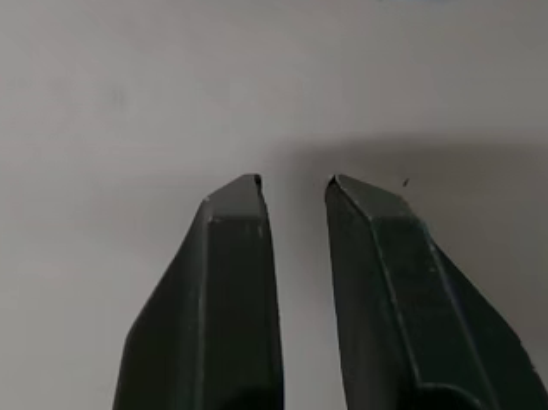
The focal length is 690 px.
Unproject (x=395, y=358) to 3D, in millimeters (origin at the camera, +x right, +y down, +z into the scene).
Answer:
(11, 15, 66)

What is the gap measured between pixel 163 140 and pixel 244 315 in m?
0.055

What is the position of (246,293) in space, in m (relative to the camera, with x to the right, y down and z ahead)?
(-0.003, 0.009, 0.070)

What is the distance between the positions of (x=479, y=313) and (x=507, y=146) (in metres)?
0.035

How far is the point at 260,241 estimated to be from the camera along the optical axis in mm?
77

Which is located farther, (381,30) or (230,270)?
(381,30)

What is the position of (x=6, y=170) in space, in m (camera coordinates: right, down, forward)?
(-0.051, -0.007, 0.126)

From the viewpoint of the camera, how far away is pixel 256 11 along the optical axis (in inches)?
4.19

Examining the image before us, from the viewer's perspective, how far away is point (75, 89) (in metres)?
0.119

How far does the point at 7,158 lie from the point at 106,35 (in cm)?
3.1

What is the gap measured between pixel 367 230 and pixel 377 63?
3.3cm

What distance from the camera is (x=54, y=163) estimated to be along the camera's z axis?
123mm

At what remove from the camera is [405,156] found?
103mm

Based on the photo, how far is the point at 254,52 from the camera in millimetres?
108

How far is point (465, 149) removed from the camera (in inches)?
3.93

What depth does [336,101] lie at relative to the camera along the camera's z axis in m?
0.105

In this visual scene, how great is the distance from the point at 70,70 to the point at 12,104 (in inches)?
0.55

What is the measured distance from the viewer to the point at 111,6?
0.114 metres
